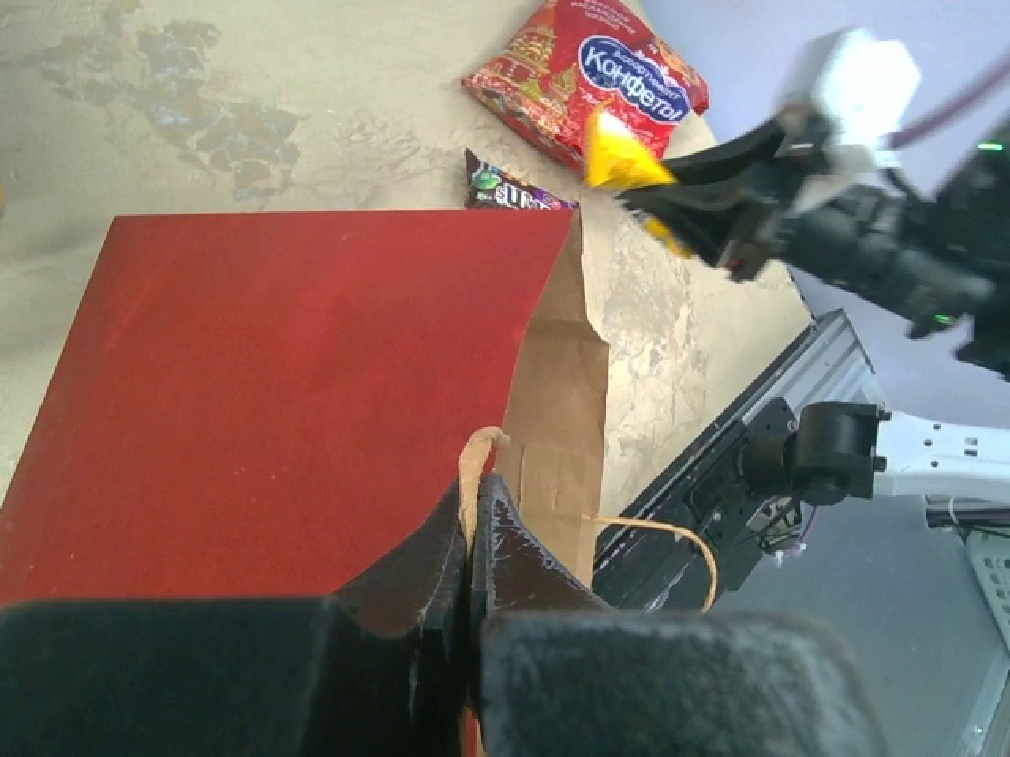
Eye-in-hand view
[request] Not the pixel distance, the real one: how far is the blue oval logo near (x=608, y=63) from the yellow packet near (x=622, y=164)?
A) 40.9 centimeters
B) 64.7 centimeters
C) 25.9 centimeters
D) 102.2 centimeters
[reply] C
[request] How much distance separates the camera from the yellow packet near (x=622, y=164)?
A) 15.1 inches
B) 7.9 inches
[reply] A
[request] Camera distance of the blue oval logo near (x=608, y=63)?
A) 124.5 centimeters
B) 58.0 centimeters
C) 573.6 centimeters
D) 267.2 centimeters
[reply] B
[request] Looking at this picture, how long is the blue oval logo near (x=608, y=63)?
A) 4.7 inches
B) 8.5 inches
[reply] A
